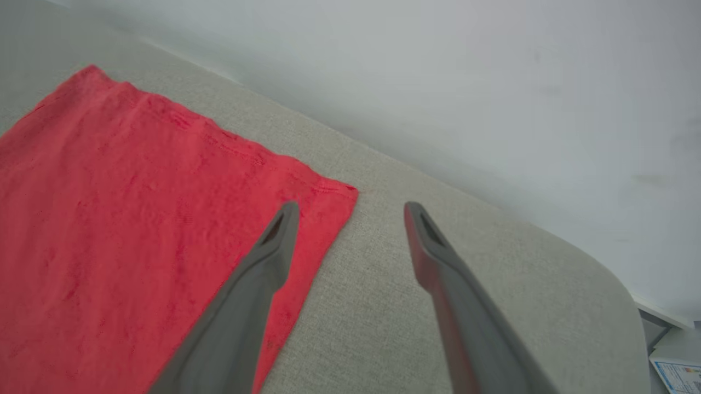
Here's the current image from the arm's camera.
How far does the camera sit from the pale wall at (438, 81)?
roughly 38.6cm
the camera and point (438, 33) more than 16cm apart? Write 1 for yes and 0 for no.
1
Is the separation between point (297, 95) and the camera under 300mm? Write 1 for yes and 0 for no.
0
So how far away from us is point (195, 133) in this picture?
roughly 28.5cm
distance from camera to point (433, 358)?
roughly 22.1cm
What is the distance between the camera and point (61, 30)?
roughly 33.5cm
